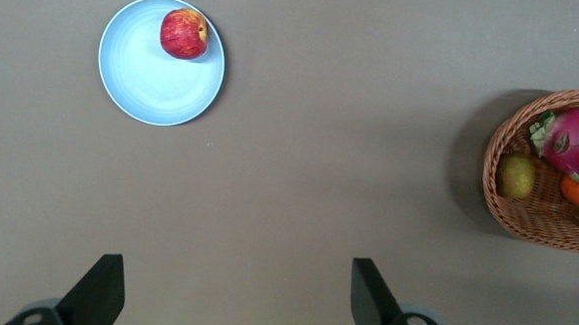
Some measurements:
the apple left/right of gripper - left
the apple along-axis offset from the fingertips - 0.396 meters
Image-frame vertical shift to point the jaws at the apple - up
